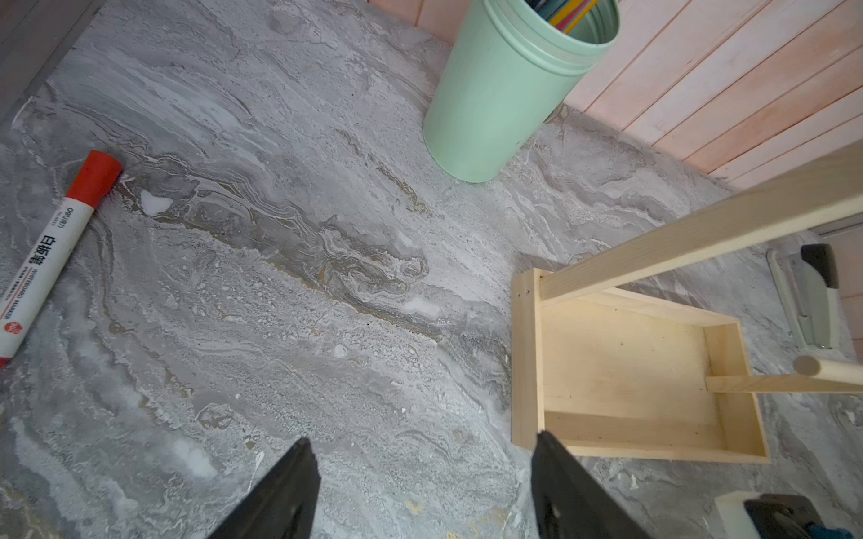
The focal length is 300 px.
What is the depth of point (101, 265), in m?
0.212
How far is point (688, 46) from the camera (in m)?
0.368
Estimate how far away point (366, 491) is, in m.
0.228
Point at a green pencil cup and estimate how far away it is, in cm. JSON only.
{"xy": [517, 64], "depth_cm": 21.0}
